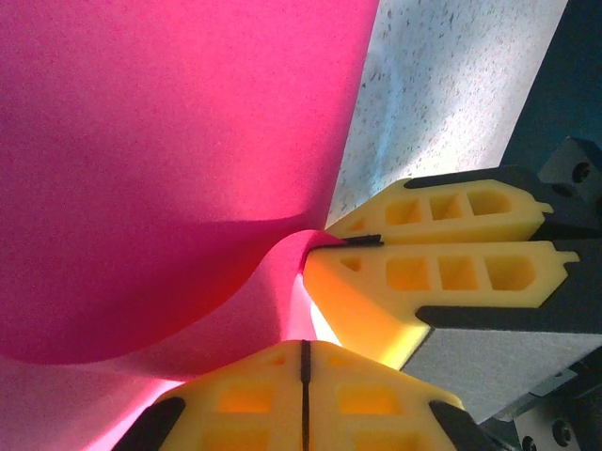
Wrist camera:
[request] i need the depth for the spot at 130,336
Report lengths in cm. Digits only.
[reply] 6.4
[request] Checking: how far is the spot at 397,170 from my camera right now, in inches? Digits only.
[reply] 6.4
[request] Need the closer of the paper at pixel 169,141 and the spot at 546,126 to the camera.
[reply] paper at pixel 169,141
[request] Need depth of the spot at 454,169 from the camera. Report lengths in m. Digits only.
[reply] 0.269
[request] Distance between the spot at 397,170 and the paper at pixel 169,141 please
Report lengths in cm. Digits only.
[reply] 12.2
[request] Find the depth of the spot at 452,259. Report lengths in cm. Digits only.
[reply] 9.1
